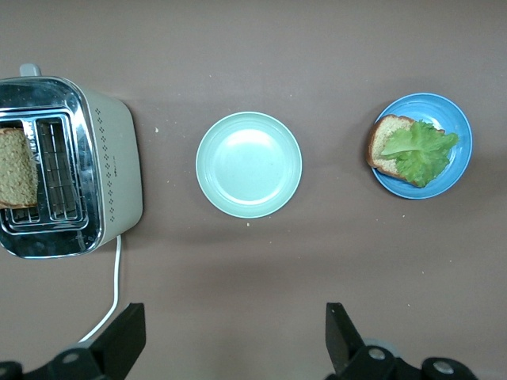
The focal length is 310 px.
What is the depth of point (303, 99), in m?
0.579
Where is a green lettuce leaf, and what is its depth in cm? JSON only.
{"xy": [420, 150], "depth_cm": 53.9}
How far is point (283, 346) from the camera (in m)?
0.647
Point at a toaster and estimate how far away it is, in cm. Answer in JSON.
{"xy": [78, 128], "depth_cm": 40.6}
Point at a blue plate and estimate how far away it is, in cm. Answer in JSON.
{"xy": [433, 108], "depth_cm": 57.7}
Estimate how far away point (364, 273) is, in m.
0.628
